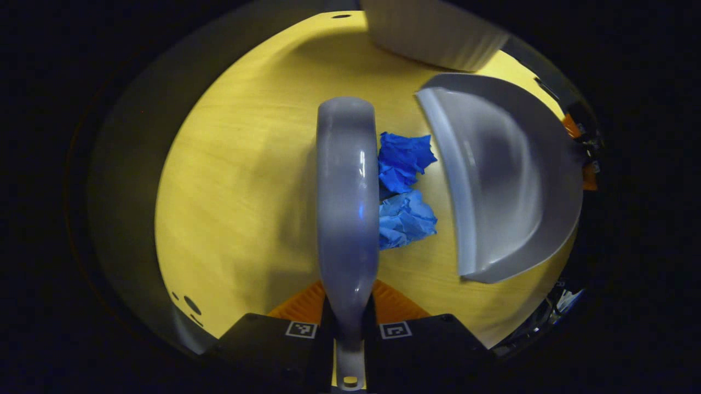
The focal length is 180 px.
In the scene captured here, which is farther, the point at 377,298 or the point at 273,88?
the point at 273,88

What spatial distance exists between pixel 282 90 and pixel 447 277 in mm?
300

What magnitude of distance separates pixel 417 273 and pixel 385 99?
0.20m

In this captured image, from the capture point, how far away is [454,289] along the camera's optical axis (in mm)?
144

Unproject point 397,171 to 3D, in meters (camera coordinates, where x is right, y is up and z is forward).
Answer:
(0.035, 0.024, 0.124)

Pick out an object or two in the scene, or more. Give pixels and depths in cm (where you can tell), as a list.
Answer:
- yellow wood-grain counter (235, 180)
- broom (346, 208)
- lighter wad (405, 220): 12.3 cm
- darker wad (402, 160)

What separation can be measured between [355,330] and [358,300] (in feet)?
0.10

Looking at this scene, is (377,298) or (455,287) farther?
(455,287)

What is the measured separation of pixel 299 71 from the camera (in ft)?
0.52

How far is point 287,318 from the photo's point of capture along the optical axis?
0.07m

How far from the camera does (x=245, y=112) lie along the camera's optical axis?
0.16 meters

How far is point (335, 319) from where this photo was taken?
3.55 inches

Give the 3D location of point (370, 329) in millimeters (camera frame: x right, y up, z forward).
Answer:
(11, -81, 71)

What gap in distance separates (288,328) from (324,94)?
223mm

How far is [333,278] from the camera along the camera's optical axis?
9.7 centimetres

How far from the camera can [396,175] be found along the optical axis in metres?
0.12

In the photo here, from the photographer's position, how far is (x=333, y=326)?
78 millimetres
